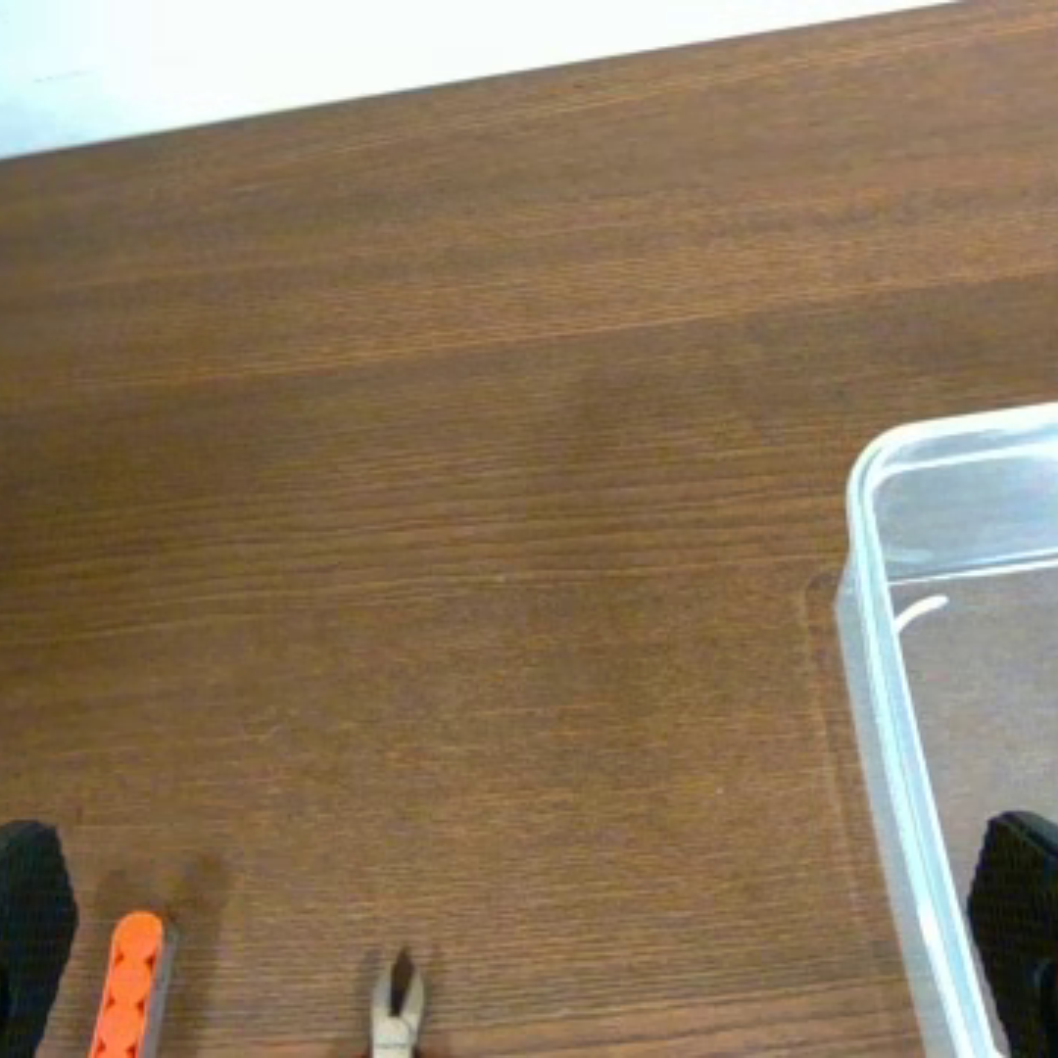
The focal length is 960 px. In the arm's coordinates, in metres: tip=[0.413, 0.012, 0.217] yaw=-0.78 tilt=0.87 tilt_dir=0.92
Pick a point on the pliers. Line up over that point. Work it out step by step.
Pliers: pixel (398, 997)
Spot straight below the gripper: (635, 920)
Error right in the image ~ -0.076 m
Error up in the image ~ -0.023 m
Image right, in the arm's axes = (cos(yaw), sin(yaw)) = (cos(-0.78), sin(-0.78)) = (0.711, -0.703)
Image up, in the arm's axes = (-sin(yaw), cos(yaw)) = (0.703, 0.711)
Move = error right * image right + error up * image up = -0.076 * (0.711, -0.703) + (-0.023) * (0.703, 0.711) = (-0.070, 0.037) m
Target = tip + move = (0.413, 0.012) + (-0.070, 0.037) = (0.343, 0.049) m
Distance to move = sqrt((-0.070)**2 + 0.037**2) = 0.079 m
Lined up to begin with (within 0.02 m)? 0.079 >= 0.02, so no
